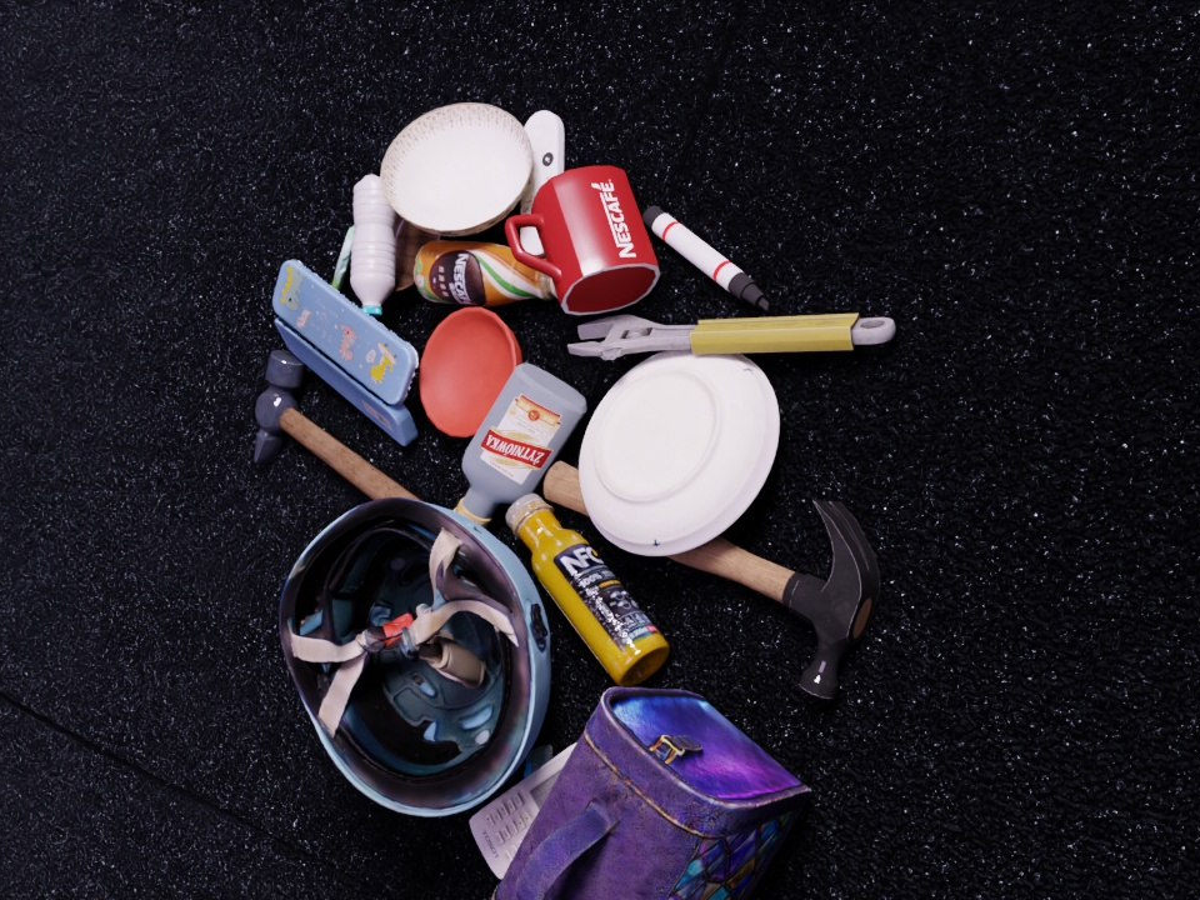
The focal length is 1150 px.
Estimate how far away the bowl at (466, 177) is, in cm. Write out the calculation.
Opposite edges: (380, 169), (532, 169)
True size across the view ≈ 14.2 cm
Size in pixels = 532 − 380 = 152 px
Distance from the camera = focal length × true size / size in pixels = 1150 × 14.2 / 152 = 107.4 cm
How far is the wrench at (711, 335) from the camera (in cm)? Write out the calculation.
Opposite edges: (567, 345), (894, 333)
True size across the view ≈ 25.8 cm
Size in pixels = √((894 − 567)² + (345 − 333)²) = 327 px
Distance from the camera = focal length × true size / size in pixels = 1150 × 25.8 / 327 = 90.7 cm
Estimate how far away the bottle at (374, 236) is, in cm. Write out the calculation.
Opposite edges: (375, 174), (370, 314)
True size across the view ≈ 13.8 cm
Size in pixels = √((375 − 370)² + (314 − 174)²) = 140 px
Distance from the camera = focal length × true size / size in pixels = 1150 × 13.8 / 140 = 113.4 cm
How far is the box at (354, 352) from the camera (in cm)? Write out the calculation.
Opposite edges: (273, 308), (416, 428)
True size across the view ≈ 18.7 cm
Size in pixels = √((416 − 273)² + (428 − 308)²) = 187 px
Distance from the camera = focal length × true size / size in pixels = 1150 × 18.7 / 187 = 115.0 cm
